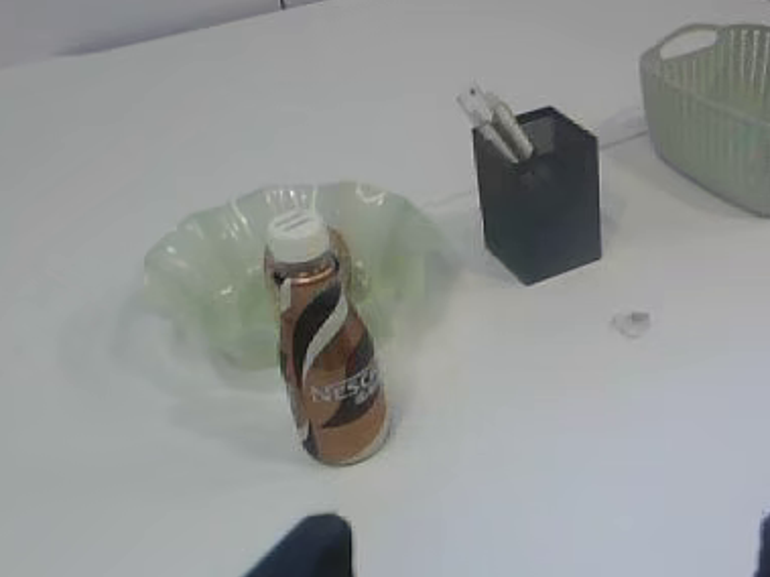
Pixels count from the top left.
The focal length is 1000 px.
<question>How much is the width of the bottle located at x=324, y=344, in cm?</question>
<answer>5.0 cm</answer>
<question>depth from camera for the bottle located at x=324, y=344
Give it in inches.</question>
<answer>22.7 in</answer>
